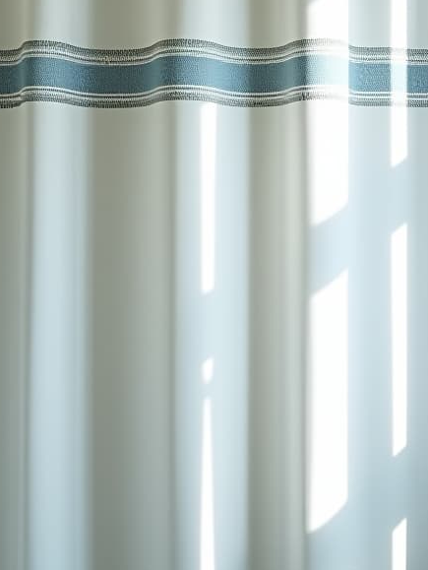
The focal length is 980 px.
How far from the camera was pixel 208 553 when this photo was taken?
6.51 feet

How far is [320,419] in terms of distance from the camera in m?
1.96

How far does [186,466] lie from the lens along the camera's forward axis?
6.50 ft

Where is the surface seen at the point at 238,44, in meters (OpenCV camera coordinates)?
(0.05, -0.50, 2.03)

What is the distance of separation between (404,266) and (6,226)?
0.83 meters

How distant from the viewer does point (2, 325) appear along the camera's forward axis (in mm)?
2036

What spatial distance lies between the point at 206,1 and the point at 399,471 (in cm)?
104

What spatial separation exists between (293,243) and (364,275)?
162 millimetres

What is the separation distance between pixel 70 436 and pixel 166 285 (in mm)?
364

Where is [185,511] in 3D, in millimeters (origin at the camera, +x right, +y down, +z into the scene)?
(-57, 456, 1980)

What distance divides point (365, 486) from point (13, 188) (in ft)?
3.12

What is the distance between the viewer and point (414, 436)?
203 centimetres

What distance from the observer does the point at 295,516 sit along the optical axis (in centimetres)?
199

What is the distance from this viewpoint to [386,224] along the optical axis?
6.65 ft

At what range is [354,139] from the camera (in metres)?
2.04

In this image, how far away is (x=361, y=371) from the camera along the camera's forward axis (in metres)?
2.02

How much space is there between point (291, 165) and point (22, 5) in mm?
643

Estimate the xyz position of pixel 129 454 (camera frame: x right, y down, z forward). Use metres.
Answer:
(-0.17, 0.35, 2.02)
